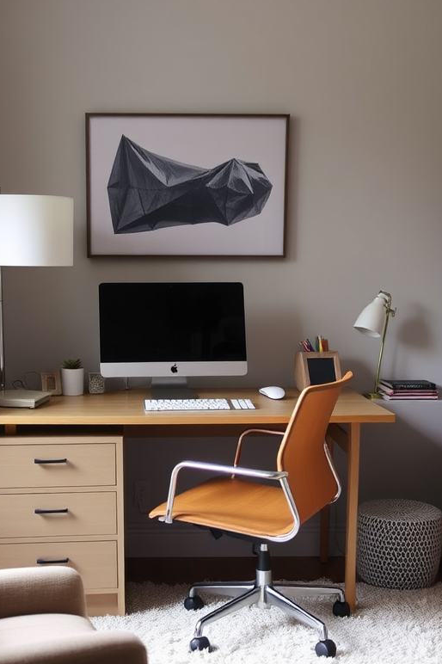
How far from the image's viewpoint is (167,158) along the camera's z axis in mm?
3857

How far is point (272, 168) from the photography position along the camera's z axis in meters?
3.90

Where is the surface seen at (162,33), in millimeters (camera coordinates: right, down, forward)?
(-233, -1161, 3854)

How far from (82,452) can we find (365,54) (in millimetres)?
1981

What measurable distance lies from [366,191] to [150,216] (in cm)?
89

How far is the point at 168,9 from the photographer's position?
3852mm

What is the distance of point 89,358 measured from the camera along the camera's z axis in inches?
154

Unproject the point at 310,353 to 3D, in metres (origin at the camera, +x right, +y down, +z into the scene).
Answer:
(0.35, 0.09, 3.79)

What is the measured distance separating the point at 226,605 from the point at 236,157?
1.80 meters

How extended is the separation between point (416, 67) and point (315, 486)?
1.86 m

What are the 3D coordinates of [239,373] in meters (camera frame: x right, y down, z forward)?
(0.07, 0.16, 3.64)

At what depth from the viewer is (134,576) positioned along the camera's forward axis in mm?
3682

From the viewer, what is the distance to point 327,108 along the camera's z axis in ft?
12.9

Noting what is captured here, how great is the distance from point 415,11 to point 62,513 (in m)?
2.42

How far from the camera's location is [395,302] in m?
3.99

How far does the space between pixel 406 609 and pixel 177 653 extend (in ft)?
3.03

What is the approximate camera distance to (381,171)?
3963 mm

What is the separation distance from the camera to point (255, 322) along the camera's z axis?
3.93 meters
